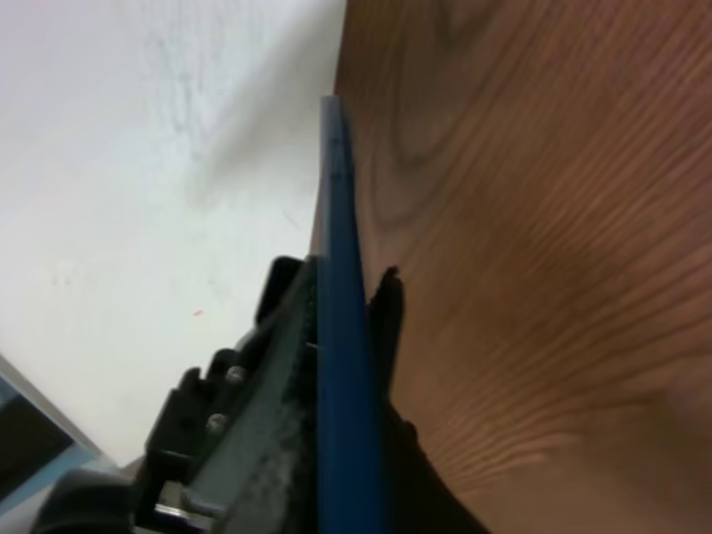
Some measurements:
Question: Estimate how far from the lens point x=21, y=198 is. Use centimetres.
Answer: 30.9 cm

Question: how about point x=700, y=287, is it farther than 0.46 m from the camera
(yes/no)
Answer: no

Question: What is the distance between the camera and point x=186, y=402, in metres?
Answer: 0.187 m

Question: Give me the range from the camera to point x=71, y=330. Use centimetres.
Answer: 44.2 cm

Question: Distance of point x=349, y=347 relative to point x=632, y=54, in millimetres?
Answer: 242 mm

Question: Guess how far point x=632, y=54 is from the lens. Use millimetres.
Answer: 243 mm

